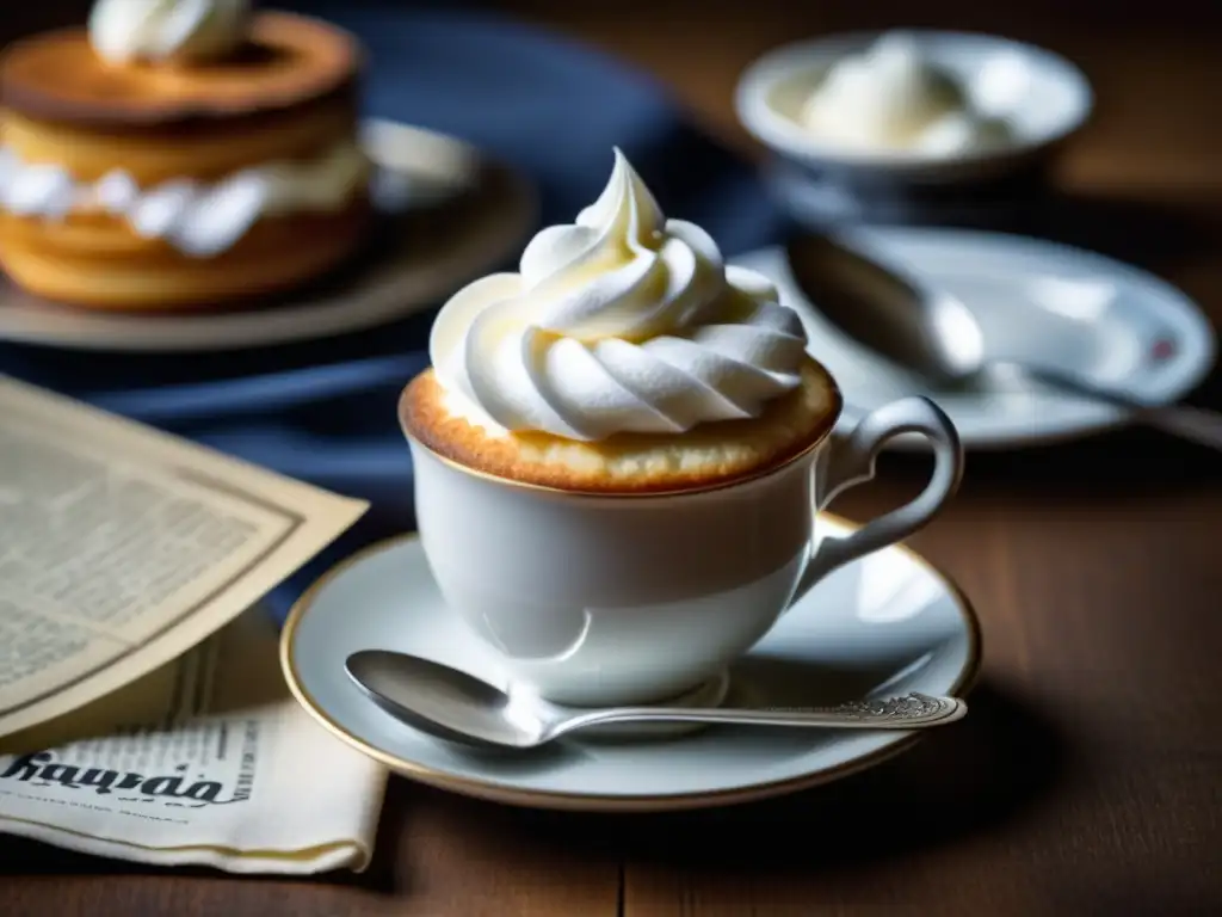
What's the camera depth reading for the white porcelain cup?
a) 52 centimeters
b) 17 centimeters
c) 30 centimeters
a
How far apart are the golden baked crust near 629,450 and the white saucer near 696,769 in real space, point to point?
a) 1 centimeter
b) 3 centimeters
c) 7 centimeters
c
how far between point 125,685 and the white porcelain cup near 653,559
a) 25 centimeters
b) 53 centimeters
c) 12 centimeters
c
Guess how far the golden baked crust near 629,450 is from the lens.
a) 52 centimeters
b) 110 centimeters
c) 25 centimeters
a
Give me the range from the camera to the silver serving spoon near 545,722.
a) 54 centimeters
b) 218 centimeters
c) 27 centimeters
d) 109 centimeters
a
how far is the dessert with cream topping near 619,359 from the silver serving spoon near 545,722 in real life
a) 22 centimeters
b) 13 centimeters
c) 8 centimeters
d) 5 centimeters
c
Between point 584,627 and point 809,623, what's the distance?
a) 7 centimeters
b) 4 centimeters
c) 14 centimeters
d) 2 centimeters
a
